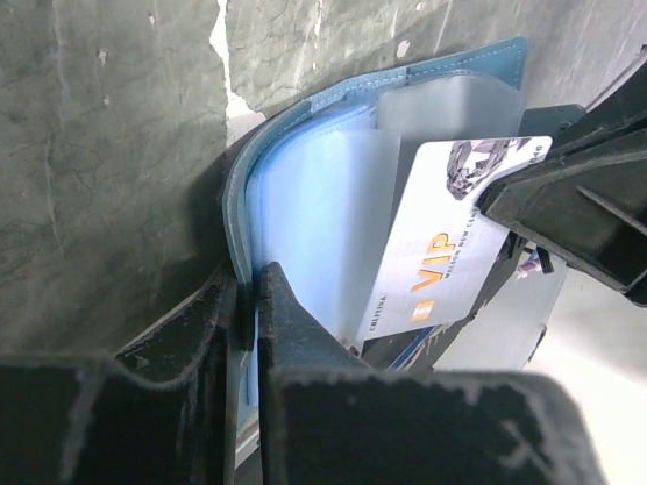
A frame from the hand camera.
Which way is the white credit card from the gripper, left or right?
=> right
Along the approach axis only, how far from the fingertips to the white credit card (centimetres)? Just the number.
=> 2.2
